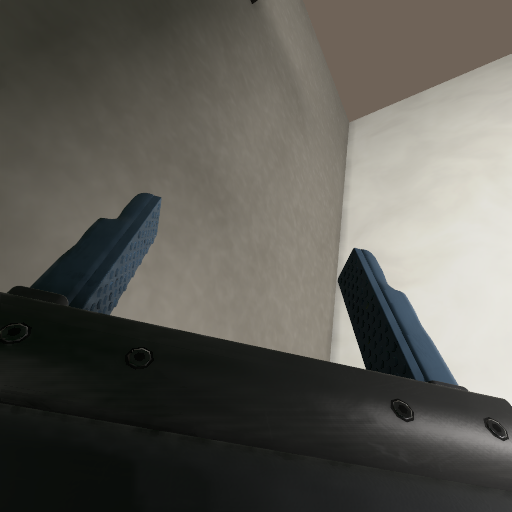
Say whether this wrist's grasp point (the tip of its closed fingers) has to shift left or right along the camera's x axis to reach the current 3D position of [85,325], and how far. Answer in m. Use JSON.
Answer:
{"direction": "left", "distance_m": 0.031}

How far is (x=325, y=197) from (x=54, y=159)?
1547 mm

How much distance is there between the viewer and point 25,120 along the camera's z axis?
545mm

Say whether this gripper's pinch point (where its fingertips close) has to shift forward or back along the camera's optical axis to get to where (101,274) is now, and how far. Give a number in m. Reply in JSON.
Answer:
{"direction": "back", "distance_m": 0.061}

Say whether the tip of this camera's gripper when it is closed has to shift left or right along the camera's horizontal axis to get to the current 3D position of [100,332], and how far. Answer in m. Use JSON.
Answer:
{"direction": "left", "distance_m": 0.028}

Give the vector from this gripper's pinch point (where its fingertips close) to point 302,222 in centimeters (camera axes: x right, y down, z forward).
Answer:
(21.5, -14.8, 136.2)

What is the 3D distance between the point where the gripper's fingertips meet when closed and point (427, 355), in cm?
8.3

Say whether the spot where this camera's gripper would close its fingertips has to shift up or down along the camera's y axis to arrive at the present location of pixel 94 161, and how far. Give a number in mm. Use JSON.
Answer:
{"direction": "up", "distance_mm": 178}

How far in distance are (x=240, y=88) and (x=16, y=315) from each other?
137.3cm

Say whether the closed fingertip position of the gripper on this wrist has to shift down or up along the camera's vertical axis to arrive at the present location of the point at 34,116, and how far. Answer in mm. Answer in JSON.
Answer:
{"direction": "up", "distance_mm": 231}

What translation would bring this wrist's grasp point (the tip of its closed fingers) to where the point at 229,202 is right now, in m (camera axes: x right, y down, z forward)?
(-0.082, -0.160, 0.870)

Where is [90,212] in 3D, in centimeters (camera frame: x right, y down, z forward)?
(-30.8, -8.1, 61.0)

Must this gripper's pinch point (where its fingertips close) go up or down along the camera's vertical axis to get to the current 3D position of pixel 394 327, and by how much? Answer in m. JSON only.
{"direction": "down", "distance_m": 0.031}

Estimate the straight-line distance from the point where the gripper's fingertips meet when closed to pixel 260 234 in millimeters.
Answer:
998

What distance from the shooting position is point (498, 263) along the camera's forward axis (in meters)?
1.35

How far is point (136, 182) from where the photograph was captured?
0.72 metres

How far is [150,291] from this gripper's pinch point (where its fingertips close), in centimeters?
58.5

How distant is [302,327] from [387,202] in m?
1.12

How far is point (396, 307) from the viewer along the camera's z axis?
117 mm

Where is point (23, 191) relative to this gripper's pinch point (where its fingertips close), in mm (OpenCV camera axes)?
(-367, -95, 366)
